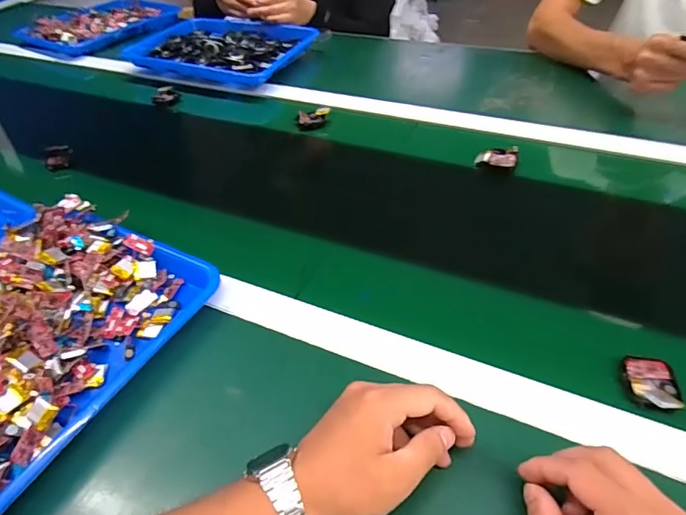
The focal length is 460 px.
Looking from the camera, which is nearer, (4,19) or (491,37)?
(4,19)

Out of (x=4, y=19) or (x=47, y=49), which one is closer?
(x=47, y=49)

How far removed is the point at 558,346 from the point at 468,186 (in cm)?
78.9

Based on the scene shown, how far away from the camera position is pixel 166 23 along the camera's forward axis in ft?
3.559

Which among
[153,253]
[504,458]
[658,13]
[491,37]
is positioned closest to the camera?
[504,458]

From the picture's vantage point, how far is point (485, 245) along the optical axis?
130.1 cm

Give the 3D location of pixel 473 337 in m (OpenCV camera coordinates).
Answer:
(0.171, 0.105, 0.612)

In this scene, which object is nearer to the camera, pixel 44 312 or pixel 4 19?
pixel 44 312

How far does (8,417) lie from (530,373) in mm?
538

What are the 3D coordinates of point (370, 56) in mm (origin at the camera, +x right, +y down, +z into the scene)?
(53, -393, 915)

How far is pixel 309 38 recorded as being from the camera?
34.61 inches

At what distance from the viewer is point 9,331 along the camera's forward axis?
0.382 meters

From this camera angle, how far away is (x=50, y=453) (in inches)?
13.22

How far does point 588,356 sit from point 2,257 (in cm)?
63.9

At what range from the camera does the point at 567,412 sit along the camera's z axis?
1.200 ft

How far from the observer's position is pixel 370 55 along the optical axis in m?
0.914

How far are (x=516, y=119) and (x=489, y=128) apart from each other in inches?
1.75

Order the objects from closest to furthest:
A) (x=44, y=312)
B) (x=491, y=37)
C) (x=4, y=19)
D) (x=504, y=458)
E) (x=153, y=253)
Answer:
1. (x=504, y=458)
2. (x=44, y=312)
3. (x=153, y=253)
4. (x=4, y=19)
5. (x=491, y=37)

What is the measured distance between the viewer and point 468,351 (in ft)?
2.014

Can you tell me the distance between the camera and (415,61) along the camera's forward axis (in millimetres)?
897

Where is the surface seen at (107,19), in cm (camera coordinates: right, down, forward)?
(-51.8, -52.4, 101.1)

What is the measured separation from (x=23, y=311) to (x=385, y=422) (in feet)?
1.125

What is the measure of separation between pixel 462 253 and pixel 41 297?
1108mm
